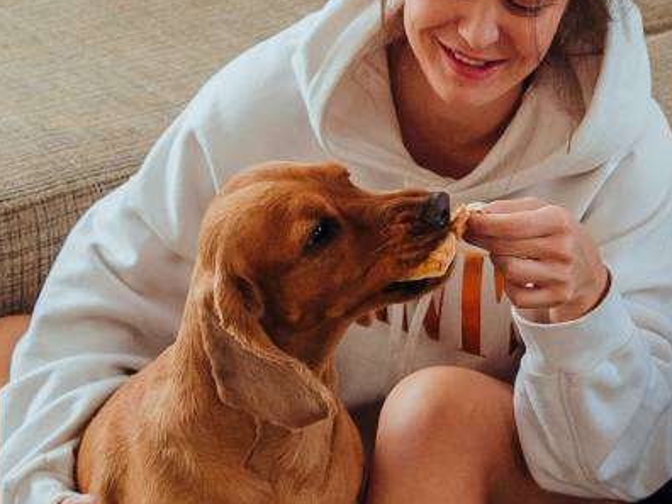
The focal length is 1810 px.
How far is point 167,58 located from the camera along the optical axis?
2.33 m

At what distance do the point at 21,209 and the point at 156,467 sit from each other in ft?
1.81

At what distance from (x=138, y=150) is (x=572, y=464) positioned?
68cm

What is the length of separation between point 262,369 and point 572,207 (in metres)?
0.50

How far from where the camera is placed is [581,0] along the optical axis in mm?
1703

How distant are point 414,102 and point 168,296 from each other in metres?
0.31

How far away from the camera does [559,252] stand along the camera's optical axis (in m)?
1.53

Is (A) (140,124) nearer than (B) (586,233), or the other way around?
(B) (586,233)

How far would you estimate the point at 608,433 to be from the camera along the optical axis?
167 cm

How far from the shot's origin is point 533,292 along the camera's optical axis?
1.55 m

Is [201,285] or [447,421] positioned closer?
[201,285]

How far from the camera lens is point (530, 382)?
167 centimetres

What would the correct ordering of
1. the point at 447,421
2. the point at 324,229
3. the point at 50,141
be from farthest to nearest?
the point at 50,141
the point at 447,421
the point at 324,229

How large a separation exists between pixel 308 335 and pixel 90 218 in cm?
47

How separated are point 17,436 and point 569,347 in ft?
1.73

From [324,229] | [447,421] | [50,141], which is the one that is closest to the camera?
[324,229]

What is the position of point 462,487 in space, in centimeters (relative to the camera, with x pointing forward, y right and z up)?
(167, 12, -22)

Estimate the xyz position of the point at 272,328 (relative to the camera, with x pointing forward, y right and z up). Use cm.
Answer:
(146, -5, -6)

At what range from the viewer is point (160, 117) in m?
2.17

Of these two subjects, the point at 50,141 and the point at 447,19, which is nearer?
the point at 447,19

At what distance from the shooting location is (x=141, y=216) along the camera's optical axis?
1.80 m

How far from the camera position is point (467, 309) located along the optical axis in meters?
1.82

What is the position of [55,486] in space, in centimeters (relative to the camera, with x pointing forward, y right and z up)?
(166, -25, -21)
